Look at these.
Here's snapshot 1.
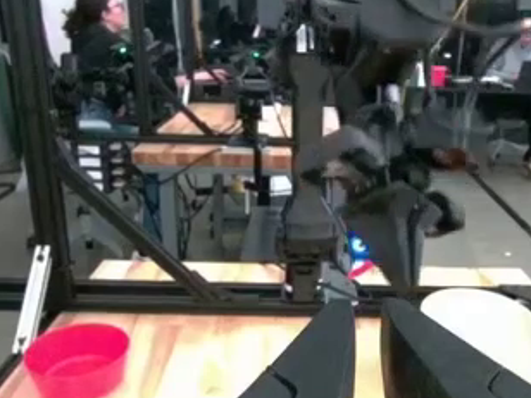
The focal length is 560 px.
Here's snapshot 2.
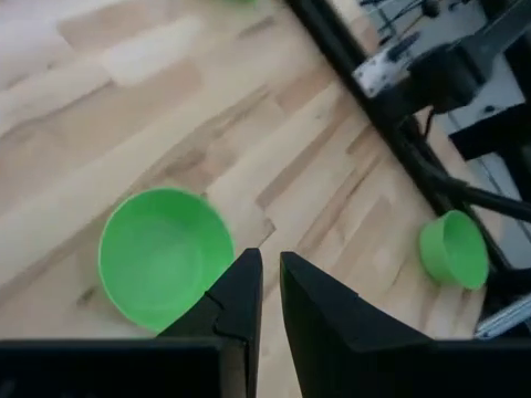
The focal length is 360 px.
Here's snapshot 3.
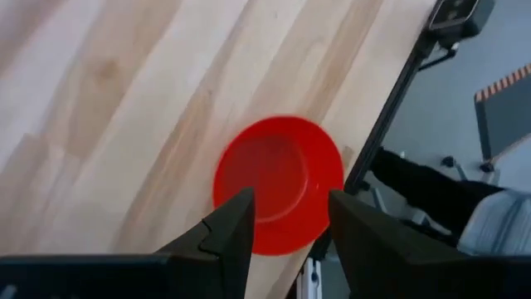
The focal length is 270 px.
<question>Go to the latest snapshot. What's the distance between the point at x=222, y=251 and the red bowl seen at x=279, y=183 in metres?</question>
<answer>0.22 m</answer>
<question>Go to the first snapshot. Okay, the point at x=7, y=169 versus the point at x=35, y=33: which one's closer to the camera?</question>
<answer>The point at x=35, y=33</answer>
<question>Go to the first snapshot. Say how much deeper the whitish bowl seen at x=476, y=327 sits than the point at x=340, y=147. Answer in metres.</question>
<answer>0.30 m</answer>
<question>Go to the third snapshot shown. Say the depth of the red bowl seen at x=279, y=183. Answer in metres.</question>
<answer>0.28 m</answer>
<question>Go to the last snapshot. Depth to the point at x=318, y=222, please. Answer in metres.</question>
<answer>0.25 m</answer>
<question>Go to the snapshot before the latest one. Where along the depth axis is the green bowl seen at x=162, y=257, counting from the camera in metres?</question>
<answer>0.34 m</answer>
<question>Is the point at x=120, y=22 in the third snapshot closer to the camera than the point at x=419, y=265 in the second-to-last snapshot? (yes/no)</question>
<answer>Yes</answer>
